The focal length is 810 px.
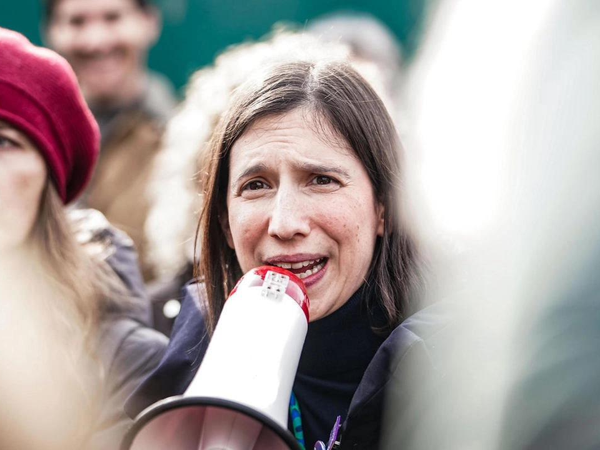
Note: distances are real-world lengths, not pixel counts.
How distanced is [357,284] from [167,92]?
3.88 metres

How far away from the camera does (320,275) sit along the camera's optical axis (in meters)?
2.36

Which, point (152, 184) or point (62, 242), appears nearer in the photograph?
point (62, 242)

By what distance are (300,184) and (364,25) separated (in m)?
2.90

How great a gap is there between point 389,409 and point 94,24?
146 inches

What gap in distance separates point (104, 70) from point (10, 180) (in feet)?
7.70

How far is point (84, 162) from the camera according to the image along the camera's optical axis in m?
3.22

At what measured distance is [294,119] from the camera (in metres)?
2.40

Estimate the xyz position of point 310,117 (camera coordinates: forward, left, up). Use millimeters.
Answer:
(2401, -32, 318)

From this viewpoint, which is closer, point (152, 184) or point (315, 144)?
point (315, 144)

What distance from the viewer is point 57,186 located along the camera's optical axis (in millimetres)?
3133

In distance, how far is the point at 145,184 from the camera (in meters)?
4.68

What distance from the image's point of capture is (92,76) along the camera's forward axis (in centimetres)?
508

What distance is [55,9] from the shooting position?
511cm

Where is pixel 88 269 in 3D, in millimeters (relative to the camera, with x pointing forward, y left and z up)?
(3219, 844, -178)

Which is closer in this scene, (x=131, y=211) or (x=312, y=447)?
(x=312, y=447)

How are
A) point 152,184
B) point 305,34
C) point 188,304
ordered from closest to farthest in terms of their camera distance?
point 188,304 → point 305,34 → point 152,184

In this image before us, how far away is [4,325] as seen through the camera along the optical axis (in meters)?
2.09

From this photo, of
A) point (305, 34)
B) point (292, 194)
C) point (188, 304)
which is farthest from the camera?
point (305, 34)

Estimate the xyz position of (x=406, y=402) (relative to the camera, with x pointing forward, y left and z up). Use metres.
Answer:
(2.12, -0.28, -0.46)

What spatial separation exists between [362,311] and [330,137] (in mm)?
532

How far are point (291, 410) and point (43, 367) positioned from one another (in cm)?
89

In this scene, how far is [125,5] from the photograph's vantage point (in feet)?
16.8
